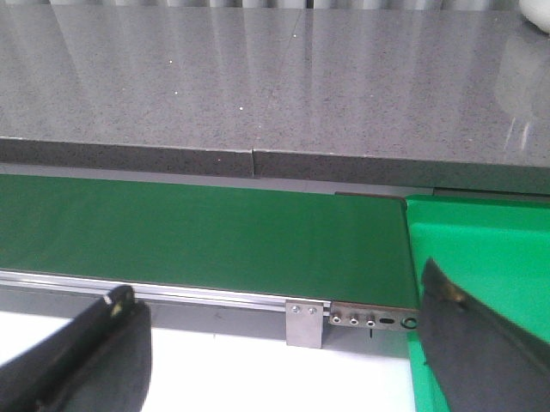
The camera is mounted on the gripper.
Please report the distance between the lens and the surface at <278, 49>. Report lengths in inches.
Depth: 31.7 in.
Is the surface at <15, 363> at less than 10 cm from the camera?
yes
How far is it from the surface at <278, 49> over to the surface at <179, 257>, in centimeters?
Around 52.7 cm, point to point.
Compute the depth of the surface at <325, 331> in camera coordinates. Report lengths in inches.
The camera is 16.8 in from the surface at <325, 331>.
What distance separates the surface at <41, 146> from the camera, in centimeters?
The surface at <41, 146> sits about 55.5 cm away.
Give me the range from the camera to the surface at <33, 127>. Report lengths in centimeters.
Approximately 58.0 cm.
